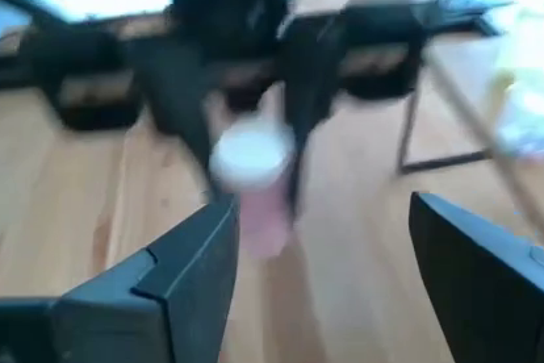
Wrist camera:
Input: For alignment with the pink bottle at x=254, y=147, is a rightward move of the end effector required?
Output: No.
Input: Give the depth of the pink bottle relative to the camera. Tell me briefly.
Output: The pink bottle sits 152 mm from the camera.
